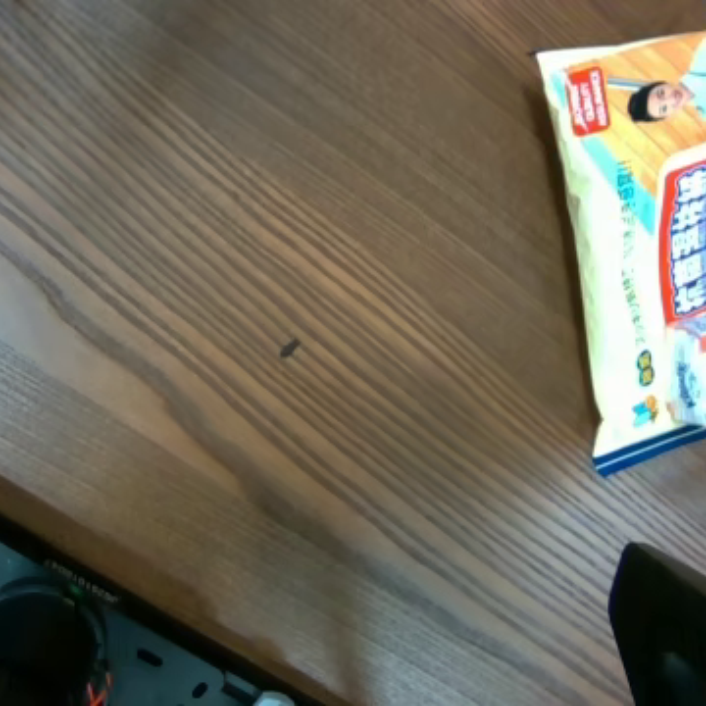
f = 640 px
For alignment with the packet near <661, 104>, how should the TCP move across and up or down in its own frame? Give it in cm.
right 16.7 and up 4.8
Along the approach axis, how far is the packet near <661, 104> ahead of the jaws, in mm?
239
